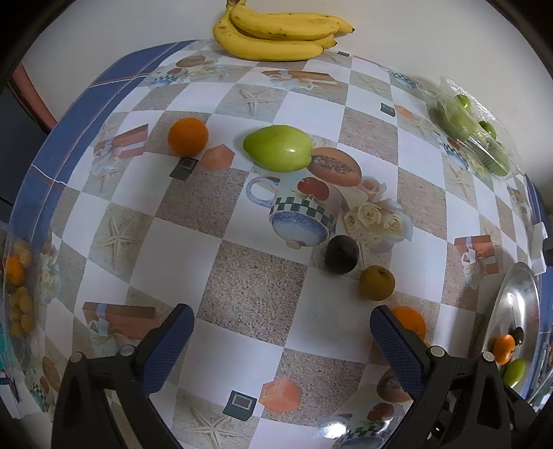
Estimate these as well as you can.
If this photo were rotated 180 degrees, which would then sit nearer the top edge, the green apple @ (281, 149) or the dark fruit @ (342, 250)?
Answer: the dark fruit
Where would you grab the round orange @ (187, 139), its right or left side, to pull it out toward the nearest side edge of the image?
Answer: left
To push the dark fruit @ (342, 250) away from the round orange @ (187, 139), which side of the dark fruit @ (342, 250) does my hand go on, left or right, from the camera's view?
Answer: left
